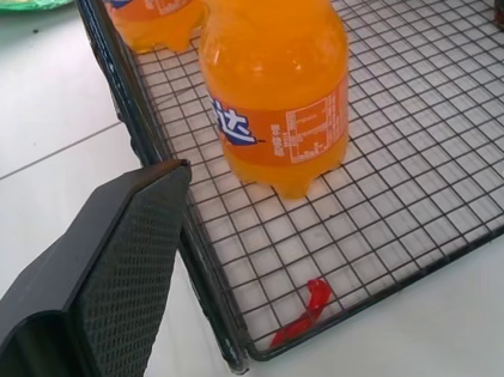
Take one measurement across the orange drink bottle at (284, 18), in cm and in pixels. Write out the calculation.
True span ≈ 5.0 cm
Opposite edges: (205, 21), (338, 16)
Apparent span = √((338 - 205)² + (21 - 16)²) = 133 px
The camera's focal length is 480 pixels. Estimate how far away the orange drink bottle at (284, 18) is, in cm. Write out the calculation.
Distance = focal length · true span / apparent span = 480 · 5.0 / 133 = 18.0 cm
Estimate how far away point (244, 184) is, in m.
0.238
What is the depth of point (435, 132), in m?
0.251
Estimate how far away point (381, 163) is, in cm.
24.1
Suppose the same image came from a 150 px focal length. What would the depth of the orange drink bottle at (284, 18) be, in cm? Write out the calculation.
Distance = focal length · true span / apparent span = 150 · 5.0 / 133 = 5.6 cm
